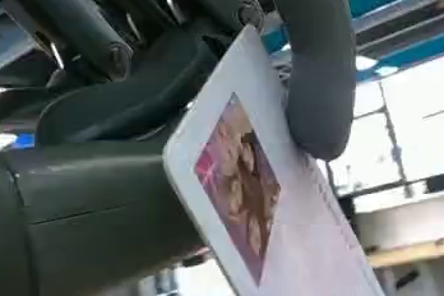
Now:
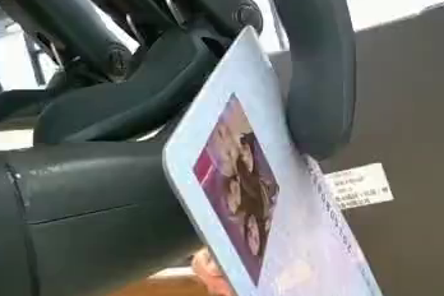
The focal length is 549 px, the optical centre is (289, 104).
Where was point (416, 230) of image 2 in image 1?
out of view
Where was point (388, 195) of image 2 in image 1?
out of view
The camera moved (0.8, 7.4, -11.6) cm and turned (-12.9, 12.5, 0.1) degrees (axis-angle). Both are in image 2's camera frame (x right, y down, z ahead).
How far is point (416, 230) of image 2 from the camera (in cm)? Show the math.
Match in image 1: out of view, so can't triangulate
Depth ≈ 36.2 cm
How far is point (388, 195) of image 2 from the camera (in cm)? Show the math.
Match in image 1: out of view, so can't triangulate
Depth ≈ 36.0 cm
